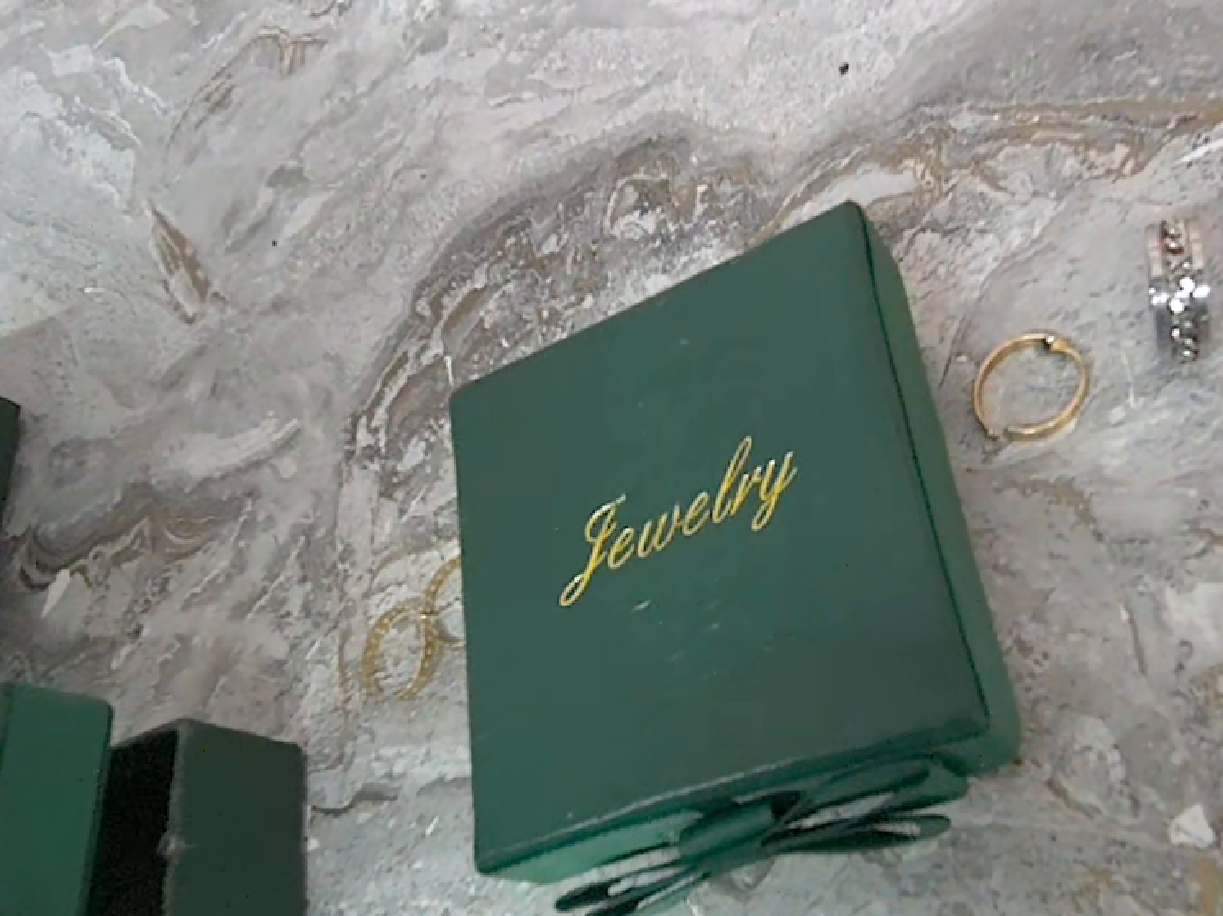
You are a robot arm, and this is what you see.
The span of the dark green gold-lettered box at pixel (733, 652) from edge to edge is 0.086 m.
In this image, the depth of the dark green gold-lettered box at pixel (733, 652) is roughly 0.168 m.
